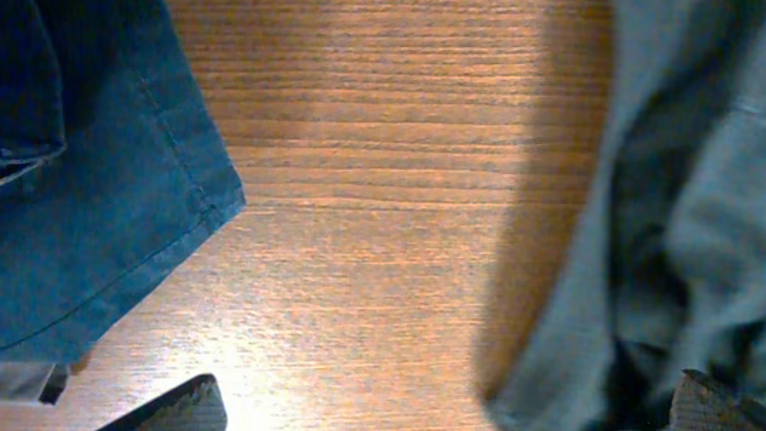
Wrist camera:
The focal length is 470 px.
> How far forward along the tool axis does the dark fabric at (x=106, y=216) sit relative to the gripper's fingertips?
4.0 centimeters.
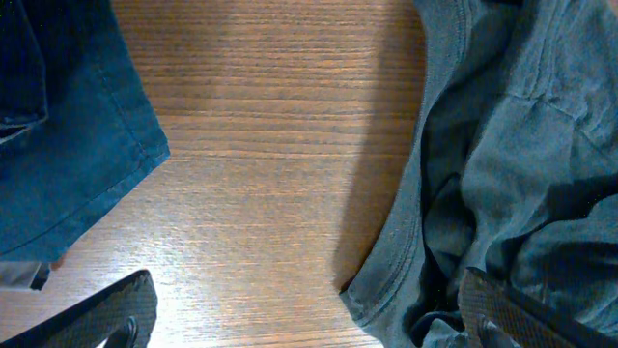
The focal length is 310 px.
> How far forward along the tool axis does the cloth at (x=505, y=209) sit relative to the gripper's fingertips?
9.1 centimeters.
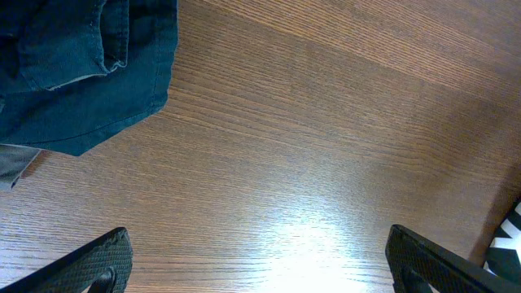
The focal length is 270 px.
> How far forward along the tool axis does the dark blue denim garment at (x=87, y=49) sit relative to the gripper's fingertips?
5.3 centimeters.
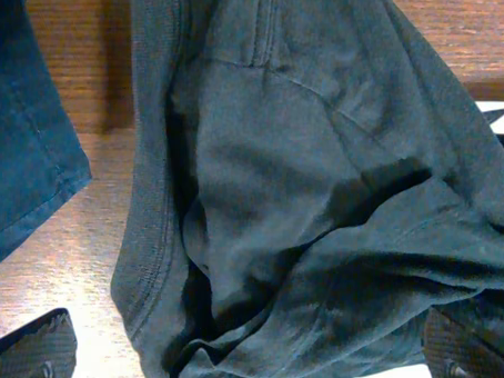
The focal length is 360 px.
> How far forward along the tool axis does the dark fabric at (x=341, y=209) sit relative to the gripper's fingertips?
8.5 centimeters.
